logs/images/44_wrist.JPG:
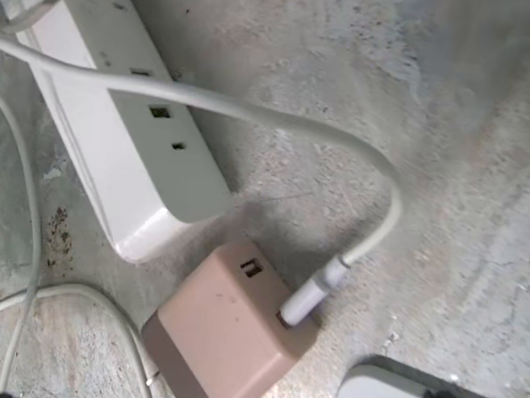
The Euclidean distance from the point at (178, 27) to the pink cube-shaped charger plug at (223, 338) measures 10.3 centimetres.
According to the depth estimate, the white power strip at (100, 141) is 16.5 centimetres from the camera.
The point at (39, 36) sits 17.1 centimetres from the camera.
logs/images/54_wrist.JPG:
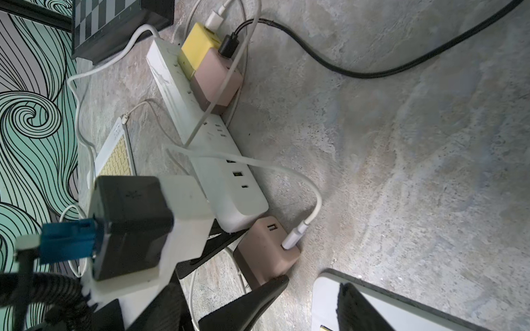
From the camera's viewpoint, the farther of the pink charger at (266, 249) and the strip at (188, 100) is the strip.
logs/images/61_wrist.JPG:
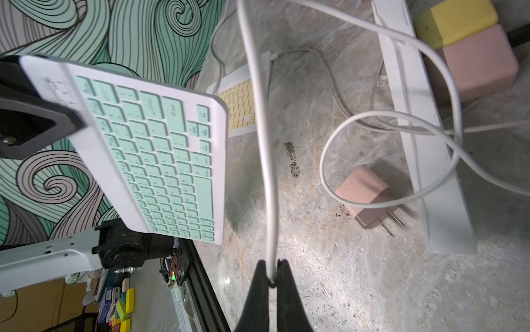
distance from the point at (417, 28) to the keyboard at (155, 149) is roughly 26.5 centimetres
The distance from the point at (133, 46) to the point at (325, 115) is 58.5 centimetres.
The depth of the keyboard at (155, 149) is 18.1 centimetres.
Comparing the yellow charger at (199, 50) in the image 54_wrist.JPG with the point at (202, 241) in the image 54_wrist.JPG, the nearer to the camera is the point at (202, 241) in the image 54_wrist.JPG.
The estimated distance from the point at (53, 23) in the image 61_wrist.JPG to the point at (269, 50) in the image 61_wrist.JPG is 50.8 centimetres.
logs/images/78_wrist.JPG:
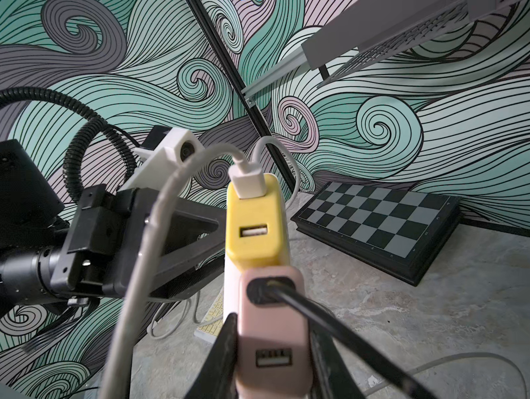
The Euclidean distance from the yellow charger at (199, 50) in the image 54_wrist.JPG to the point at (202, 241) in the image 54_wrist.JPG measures 18.3 centimetres.
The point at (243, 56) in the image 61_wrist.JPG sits 42.2 centimetres from the camera.
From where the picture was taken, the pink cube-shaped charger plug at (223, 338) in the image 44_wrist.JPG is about 17.7 centimetres away.
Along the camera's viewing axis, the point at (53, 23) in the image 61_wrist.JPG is 42.6 centimetres out.
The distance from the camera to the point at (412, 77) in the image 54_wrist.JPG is 14.5 centimetres.
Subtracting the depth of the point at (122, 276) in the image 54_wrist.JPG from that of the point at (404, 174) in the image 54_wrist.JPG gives 3.6 centimetres.
